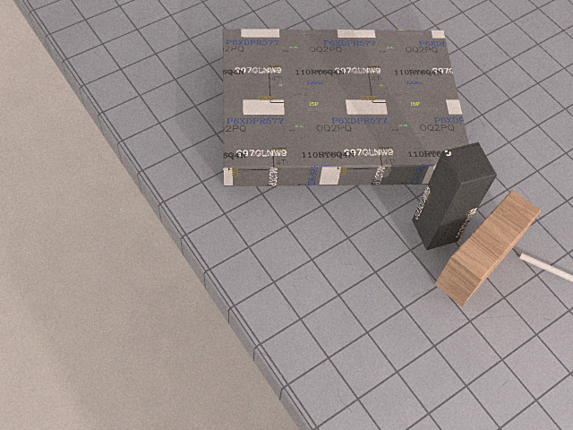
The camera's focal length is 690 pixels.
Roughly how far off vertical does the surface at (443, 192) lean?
0 degrees.
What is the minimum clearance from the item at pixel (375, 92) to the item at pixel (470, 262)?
36 mm.
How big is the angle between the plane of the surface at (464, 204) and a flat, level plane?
90 degrees.
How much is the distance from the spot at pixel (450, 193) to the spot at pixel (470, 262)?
46 mm.
